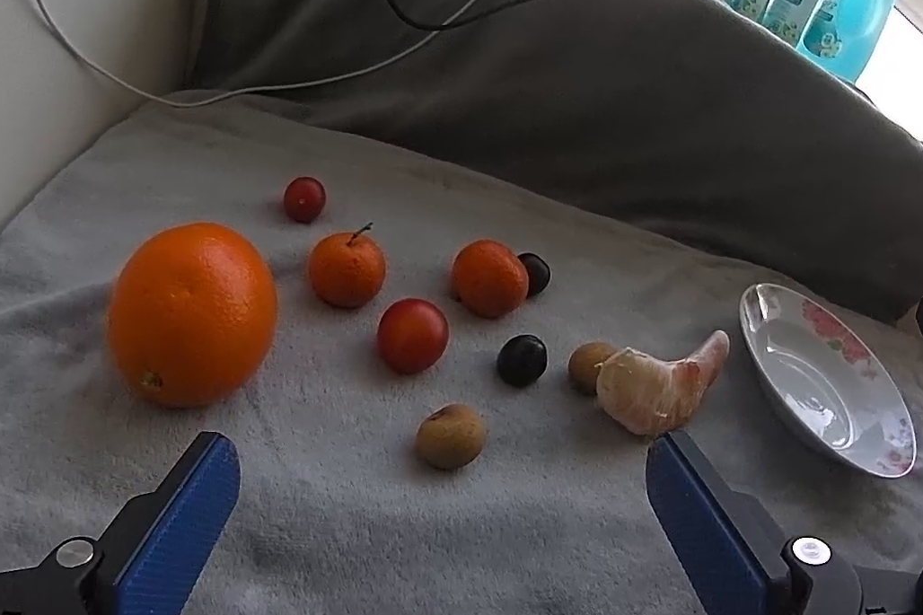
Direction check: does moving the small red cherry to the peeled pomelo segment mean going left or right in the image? right
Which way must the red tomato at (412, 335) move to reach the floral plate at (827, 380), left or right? right
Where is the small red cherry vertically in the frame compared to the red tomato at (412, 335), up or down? up
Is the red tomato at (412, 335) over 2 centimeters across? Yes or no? yes
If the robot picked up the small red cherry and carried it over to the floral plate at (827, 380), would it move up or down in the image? down
